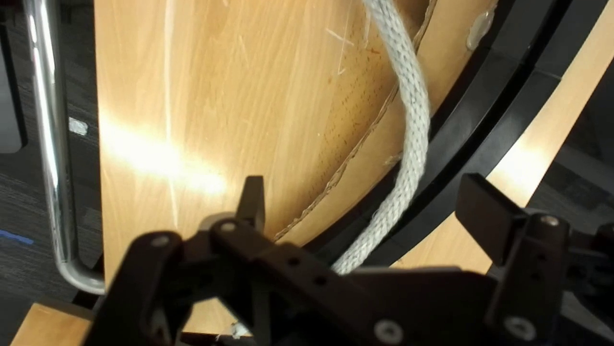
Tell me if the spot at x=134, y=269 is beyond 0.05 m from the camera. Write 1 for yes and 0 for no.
1
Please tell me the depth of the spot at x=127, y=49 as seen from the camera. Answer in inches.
12.2 in
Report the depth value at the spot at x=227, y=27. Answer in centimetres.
30.6 cm
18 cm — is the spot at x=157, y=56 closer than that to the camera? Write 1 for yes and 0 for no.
0
